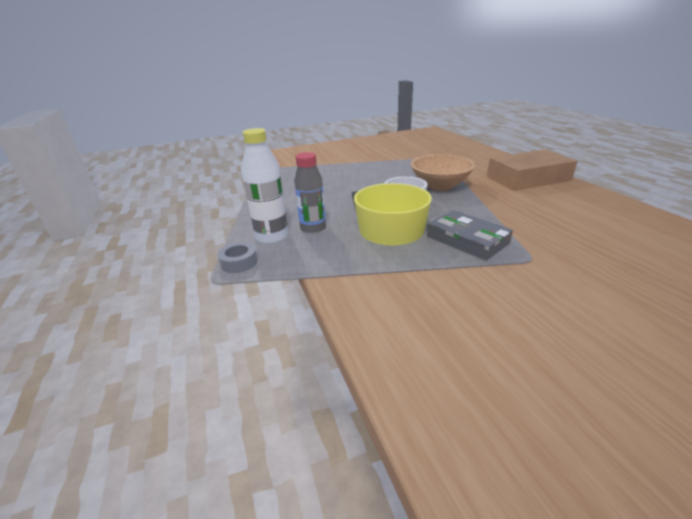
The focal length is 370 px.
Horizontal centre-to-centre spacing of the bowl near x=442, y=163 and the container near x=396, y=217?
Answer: 20 cm
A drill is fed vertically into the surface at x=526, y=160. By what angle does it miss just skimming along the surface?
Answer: 90 deg
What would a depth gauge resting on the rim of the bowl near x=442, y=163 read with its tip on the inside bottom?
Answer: 4 cm
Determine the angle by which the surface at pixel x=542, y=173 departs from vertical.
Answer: 0 deg
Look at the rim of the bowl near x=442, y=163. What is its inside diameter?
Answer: 11 cm
